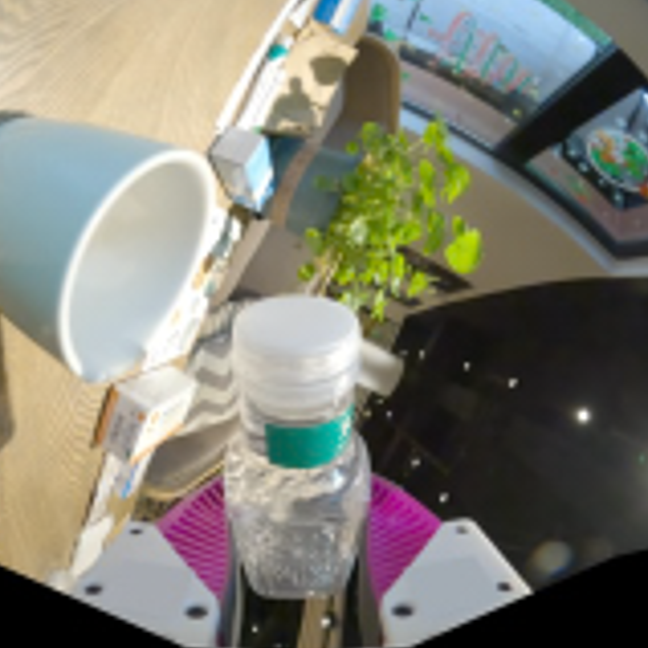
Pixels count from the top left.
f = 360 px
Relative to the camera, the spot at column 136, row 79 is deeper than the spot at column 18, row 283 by 0.075 meters.
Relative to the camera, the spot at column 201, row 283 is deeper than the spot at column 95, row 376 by 0.343 meters.
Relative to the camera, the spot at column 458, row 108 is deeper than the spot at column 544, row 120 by 0.317 meters.
